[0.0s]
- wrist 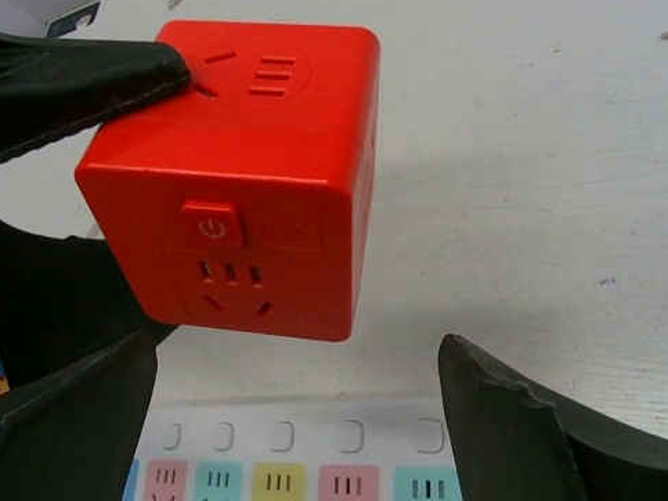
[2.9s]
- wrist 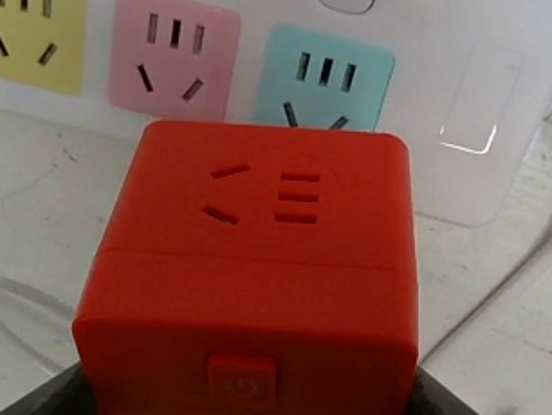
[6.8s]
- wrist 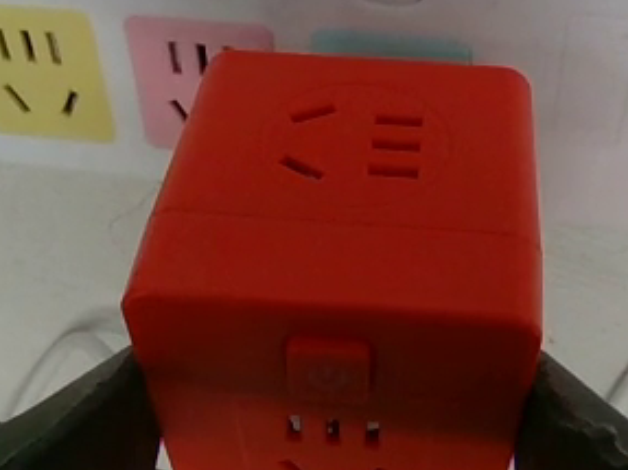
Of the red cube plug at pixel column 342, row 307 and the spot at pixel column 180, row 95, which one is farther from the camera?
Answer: The spot at pixel column 180, row 95
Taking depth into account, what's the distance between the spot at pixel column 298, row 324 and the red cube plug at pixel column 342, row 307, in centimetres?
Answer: 0.7 centimeters
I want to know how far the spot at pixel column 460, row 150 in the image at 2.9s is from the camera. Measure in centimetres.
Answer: 20.3 centimeters
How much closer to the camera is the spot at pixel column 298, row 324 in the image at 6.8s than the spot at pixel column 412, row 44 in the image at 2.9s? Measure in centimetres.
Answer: 7.2 centimeters
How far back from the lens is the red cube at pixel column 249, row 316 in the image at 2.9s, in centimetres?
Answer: 11.6 centimeters
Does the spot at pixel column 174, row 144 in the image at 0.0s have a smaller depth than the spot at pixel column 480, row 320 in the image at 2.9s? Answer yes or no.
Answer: Yes
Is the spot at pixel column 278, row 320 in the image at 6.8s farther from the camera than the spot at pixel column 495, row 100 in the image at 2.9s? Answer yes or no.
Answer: No
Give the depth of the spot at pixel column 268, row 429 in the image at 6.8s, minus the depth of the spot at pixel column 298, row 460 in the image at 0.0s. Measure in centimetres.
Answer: -14.4 centimeters
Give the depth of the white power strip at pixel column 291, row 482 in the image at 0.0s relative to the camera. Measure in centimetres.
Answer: 27.6 centimeters
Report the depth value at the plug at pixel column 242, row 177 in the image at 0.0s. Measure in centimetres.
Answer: 10.6 centimeters
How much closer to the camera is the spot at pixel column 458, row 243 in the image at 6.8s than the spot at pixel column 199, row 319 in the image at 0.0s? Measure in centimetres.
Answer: 2.1 centimeters
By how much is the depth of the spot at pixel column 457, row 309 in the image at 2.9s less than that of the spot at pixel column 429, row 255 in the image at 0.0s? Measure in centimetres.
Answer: 5.7 centimeters
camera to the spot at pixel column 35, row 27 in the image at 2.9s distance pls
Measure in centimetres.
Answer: 20.1 centimeters
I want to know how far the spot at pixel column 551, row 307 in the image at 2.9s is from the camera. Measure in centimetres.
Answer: 25.9 centimeters
